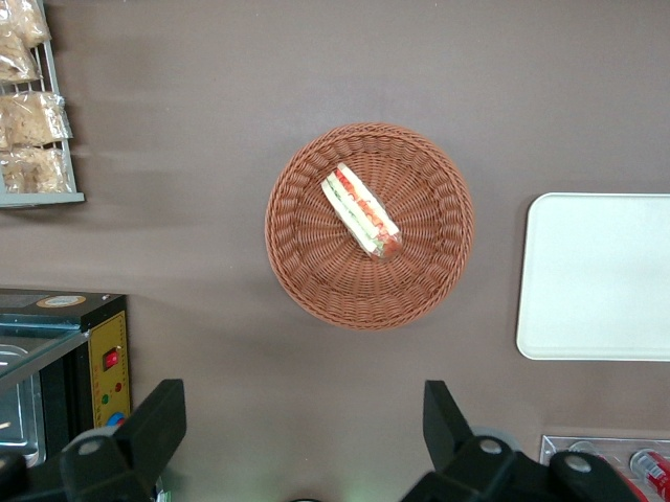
What left/right and up/down correction puts the sandwich near <361, 212> dead ahead of the jaws?
A. 45 mm to the left / 47 mm down
B. 45 mm to the left / 47 mm up
C. 45 mm to the right / 47 mm down
D. 45 mm to the right / 47 mm up
D. 45 mm to the right / 47 mm up

Looking at this photo, what's the depth of the sandwich near <361, 212>?
A. 359 mm
B. 524 mm
C. 765 mm
B. 524 mm

